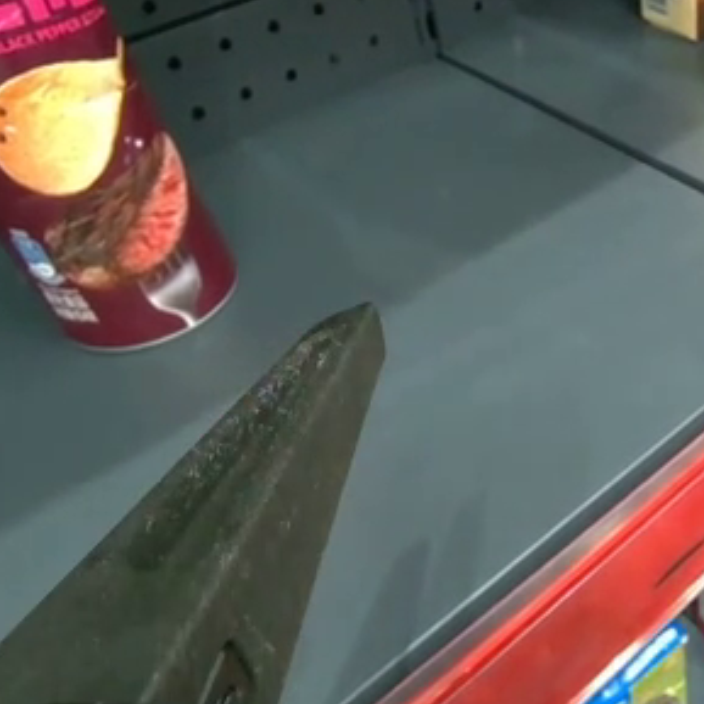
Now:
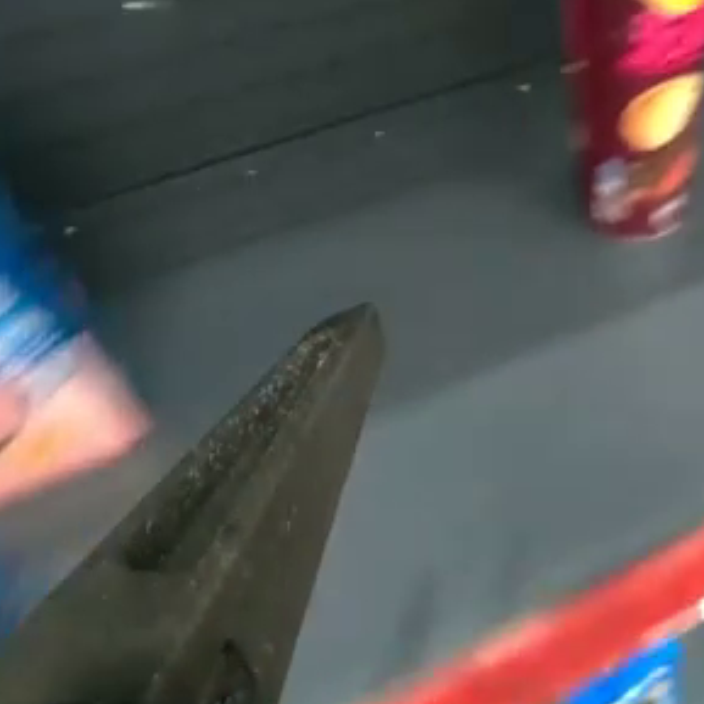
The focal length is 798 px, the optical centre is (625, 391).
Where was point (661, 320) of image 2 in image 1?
[151, 471]
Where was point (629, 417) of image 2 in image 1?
hidden
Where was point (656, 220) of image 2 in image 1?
[165, 305]
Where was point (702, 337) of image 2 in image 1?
hidden
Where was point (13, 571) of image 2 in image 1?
out of view
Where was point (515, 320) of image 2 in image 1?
out of view
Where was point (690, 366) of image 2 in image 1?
hidden
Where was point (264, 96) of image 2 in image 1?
out of view
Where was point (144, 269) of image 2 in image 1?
out of view
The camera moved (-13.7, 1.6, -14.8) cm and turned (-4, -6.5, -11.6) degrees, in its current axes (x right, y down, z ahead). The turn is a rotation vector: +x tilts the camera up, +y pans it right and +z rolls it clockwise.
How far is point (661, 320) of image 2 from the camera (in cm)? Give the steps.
Same point in image 1: (151, 471)
Lens distortion: small
With the camera's turn undone = (151, 471) rotated by (4, 6.5, 11.6) degrees = (265, 330)
Shift in x = 265 − 661 = -396 px
Pixels from centre = 265 − 625 = -360 px
Depth = (focal length × move right − pixels from centre × move ahead) ÷ shift = (798 × (-13.7) − (-360) × (-14.8)) ÷ (-396) = (-10932.6 − 5328) ÷ (-396) = -16260.6 ÷ (-396) = 41.1 cm
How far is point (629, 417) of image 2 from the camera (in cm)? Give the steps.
Same point in image 1: hidden, so can't triangulate
Depth by eye ≈ 37.0 cm
